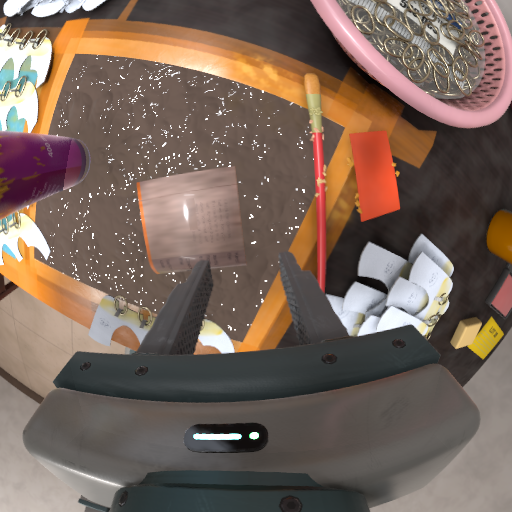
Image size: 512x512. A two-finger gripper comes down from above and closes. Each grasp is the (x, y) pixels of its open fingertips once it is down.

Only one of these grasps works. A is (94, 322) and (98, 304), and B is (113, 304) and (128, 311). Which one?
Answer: B

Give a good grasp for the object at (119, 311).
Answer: [[104, 302], [137, 315]]

